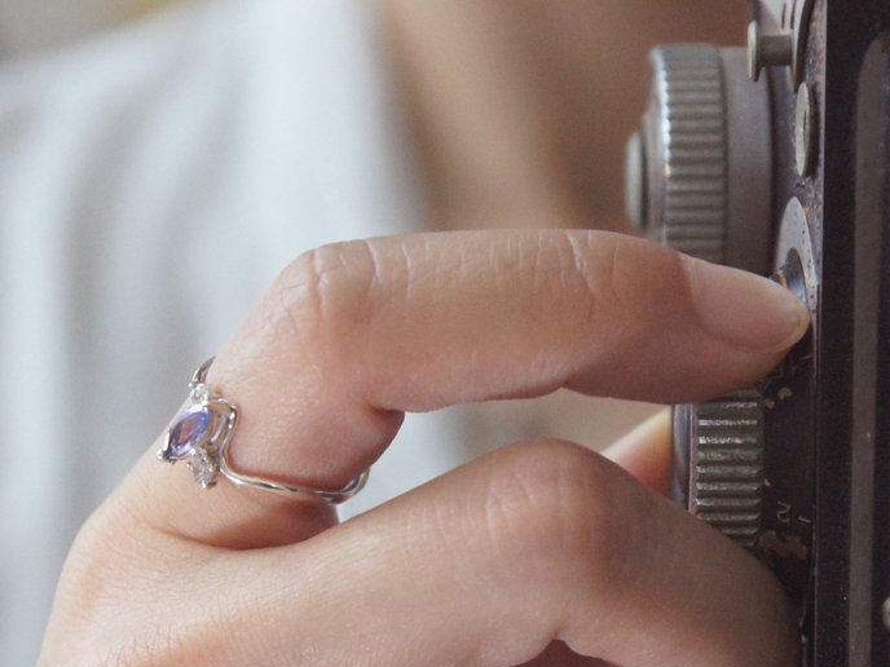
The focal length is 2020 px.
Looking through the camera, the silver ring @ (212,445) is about 19.7 centimeters away.
